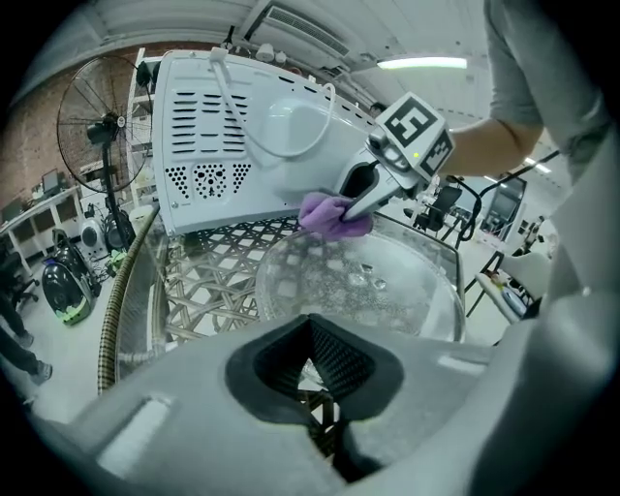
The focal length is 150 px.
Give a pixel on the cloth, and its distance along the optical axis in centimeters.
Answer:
(331, 214), 20.0 centimeters

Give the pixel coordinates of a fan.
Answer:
(97, 126)

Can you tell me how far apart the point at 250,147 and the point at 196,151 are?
0.236ft

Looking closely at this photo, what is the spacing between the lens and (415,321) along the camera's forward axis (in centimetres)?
13.9

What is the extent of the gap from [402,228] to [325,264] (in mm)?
325

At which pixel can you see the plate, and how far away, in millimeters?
(357, 280), 187 millimeters

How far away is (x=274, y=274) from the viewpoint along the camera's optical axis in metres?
0.170

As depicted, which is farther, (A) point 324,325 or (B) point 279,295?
(B) point 279,295

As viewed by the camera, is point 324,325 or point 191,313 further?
point 191,313

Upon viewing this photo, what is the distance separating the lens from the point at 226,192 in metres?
0.187

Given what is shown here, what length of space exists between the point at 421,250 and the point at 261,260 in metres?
0.340

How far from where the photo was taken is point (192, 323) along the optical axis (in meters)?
0.104

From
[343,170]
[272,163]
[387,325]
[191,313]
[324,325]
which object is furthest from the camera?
[343,170]

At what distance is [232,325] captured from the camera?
4.48 inches

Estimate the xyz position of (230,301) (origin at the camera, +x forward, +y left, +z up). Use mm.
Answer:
(135, 81, -59)

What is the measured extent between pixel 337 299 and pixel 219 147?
0.779ft

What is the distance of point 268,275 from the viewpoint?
0.162 meters

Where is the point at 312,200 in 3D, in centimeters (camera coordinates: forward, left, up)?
(21.0, -0.6, 6.5)

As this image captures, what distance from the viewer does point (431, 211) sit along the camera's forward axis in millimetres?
1525

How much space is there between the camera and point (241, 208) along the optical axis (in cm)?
21.2
